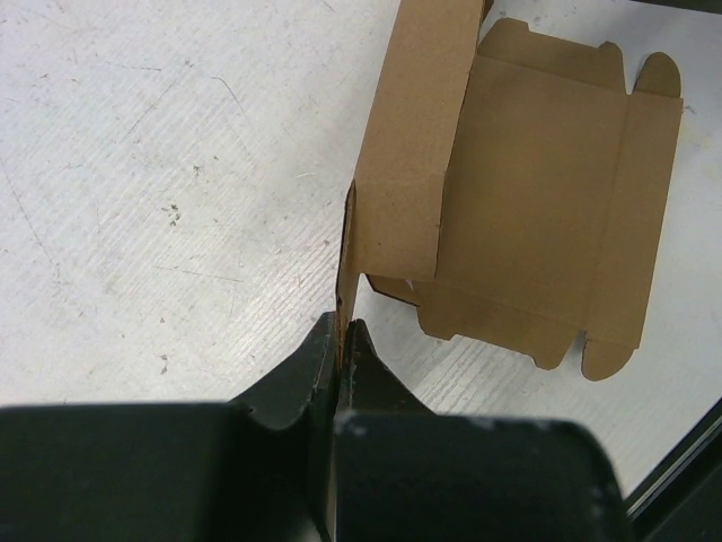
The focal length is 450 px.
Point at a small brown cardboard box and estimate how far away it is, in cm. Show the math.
Pixel: (508, 194)
Edge pixels: (481, 339), (536, 34)
Size in pixels = √((536 - 481)² + (339 - 34)²) = 310 px
Actual size ≈ 15.4 cm
Distance from the camera = focal length × actual size / size in pixels = 450 × 15.4 / 310 = 22.4 cm
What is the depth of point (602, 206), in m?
0.208
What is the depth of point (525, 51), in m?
0.218
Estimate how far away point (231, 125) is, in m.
0.232
